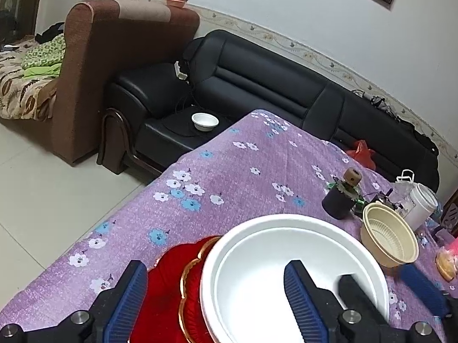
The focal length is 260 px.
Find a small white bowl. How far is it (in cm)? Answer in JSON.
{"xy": [204, 121], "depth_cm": 125.6}
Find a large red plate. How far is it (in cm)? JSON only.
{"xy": [157, 339], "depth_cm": 19.4}
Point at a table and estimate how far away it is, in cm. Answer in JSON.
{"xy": [247, 174], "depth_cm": 45.8}
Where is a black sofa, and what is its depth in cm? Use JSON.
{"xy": [281, 97], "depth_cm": 143.6}
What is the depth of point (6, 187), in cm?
108.0
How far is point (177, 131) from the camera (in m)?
1.211
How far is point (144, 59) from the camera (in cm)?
129.0
